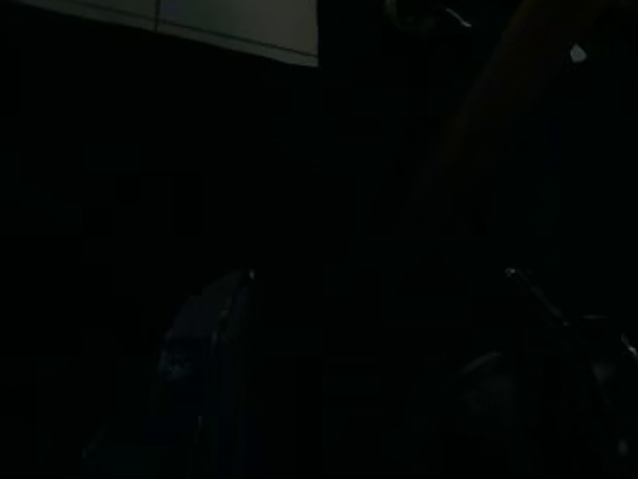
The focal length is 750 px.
Depth-wise, point (x=257, y=0) exceeds point (x=476, y=96) by 0.28 m.
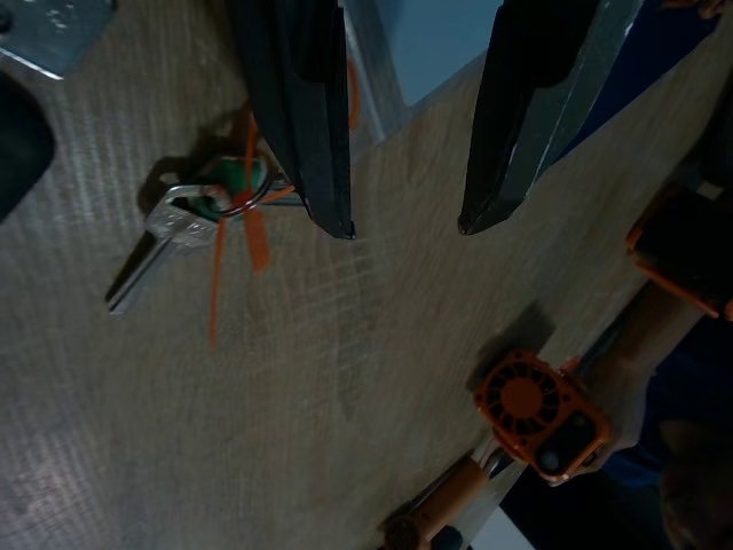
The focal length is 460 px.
Depth-wise, point (x=408, y=195) exceeds point (x=23, y=140) by 0.09 m.
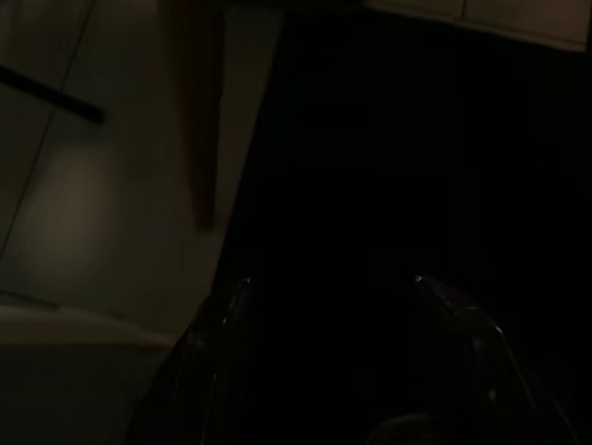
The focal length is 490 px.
Depth-wise, point (x=91, y=128) exceeds point (x=483, y=364) by 0.74 m.
